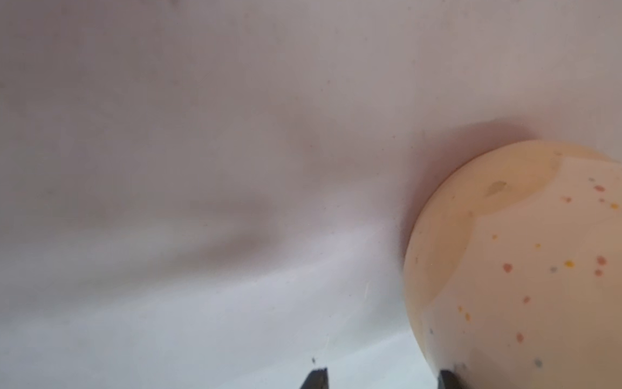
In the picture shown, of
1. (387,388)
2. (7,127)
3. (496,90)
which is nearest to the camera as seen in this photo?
(7,127)

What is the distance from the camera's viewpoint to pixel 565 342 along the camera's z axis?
60 millimetres

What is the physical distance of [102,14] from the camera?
0.075 metres

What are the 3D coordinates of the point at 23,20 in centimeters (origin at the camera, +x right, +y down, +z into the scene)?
(-4.9, -2.9, 7.3)

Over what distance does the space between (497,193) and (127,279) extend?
10.0cm

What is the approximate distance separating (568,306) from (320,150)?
6.8cm

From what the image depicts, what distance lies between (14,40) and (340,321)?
0.115 m

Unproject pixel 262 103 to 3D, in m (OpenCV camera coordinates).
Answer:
(-0.011, -0.020, 0.090)

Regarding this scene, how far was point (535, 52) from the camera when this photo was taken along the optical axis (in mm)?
99

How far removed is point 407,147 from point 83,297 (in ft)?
0.305

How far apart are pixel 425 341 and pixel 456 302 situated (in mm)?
21

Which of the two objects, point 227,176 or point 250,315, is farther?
point 250,315

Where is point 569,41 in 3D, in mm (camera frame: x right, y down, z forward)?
(82, -45, 100)

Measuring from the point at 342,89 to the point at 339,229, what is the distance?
4.3cm

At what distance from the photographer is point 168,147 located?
0.297 ft

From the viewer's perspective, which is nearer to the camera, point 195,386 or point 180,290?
point 180,290

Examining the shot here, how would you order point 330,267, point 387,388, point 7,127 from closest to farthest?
1. point 7,127
2. point 330,267
3. point 387,388

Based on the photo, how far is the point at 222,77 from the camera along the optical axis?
0.085 m

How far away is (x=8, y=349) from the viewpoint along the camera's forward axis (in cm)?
10.8

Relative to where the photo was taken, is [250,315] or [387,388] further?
[387,388]

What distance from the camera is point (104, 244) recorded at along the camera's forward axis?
10.0 centimetres

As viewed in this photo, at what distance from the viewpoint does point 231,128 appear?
0.091 metres

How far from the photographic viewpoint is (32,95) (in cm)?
8.0
